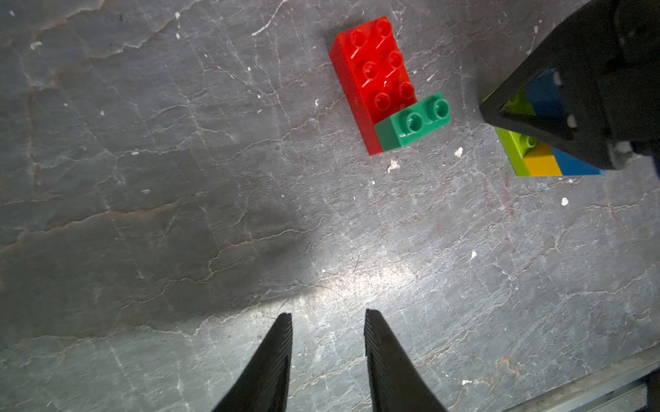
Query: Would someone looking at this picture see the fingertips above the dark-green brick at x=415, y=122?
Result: no
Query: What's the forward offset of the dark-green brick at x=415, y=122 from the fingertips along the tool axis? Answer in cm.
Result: 5.1 cm
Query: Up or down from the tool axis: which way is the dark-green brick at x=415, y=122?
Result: up
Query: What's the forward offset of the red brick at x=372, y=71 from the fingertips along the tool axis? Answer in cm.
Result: 7.7 cm
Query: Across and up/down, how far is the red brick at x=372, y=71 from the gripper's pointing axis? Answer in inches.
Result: right 0.9 in; up 3.5 in
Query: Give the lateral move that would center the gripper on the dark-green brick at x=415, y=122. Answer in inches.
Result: right 1.6 in
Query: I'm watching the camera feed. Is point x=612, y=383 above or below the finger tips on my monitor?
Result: below
